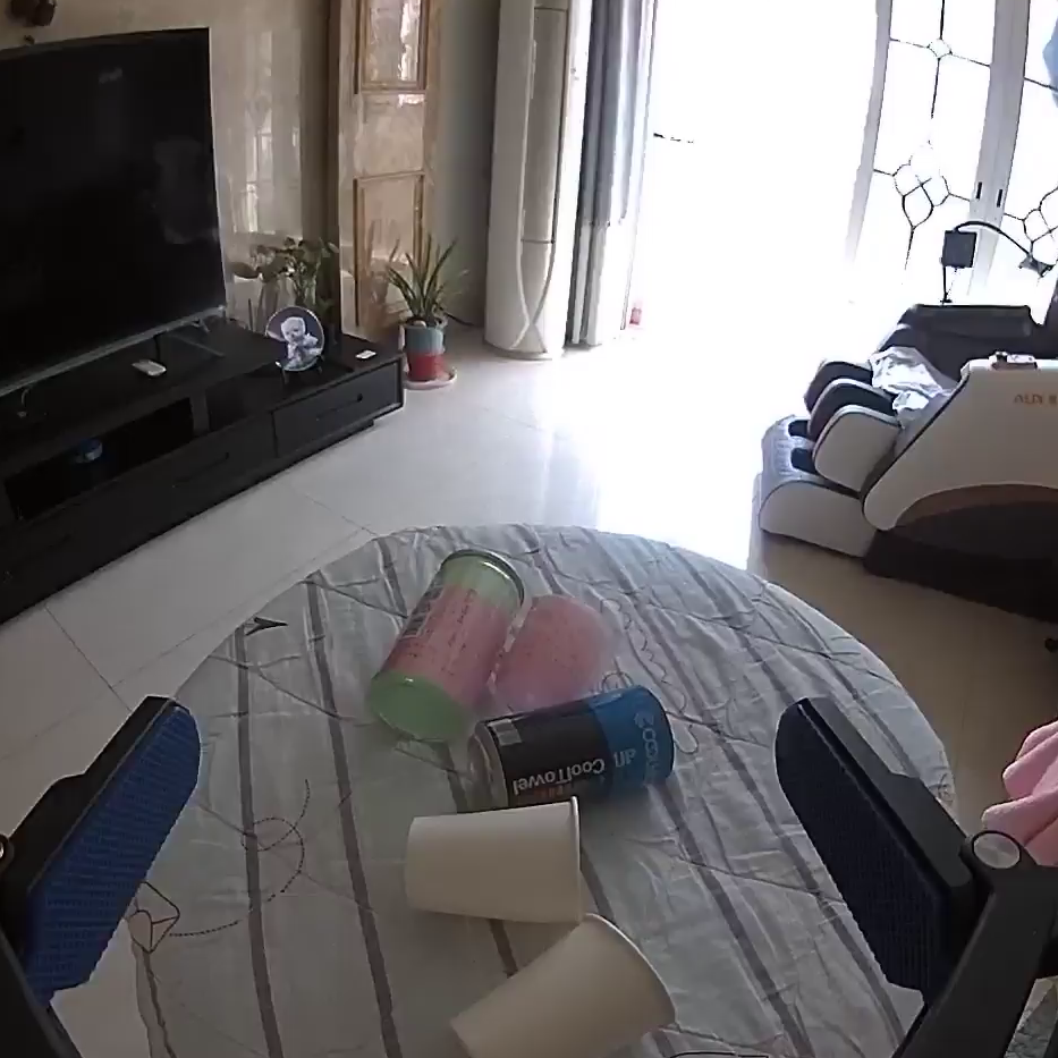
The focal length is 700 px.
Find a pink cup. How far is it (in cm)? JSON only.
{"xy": [557, 657], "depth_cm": 45.0}
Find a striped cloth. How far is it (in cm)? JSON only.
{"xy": [299, 1000], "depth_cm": 28.7}
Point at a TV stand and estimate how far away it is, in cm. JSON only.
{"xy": [28, 493], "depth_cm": 147.2}
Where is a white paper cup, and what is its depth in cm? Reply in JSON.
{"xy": [589, 995], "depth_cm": 25.1}
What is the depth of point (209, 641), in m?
1.48
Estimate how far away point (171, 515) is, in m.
1.77
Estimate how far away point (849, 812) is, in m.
0.08
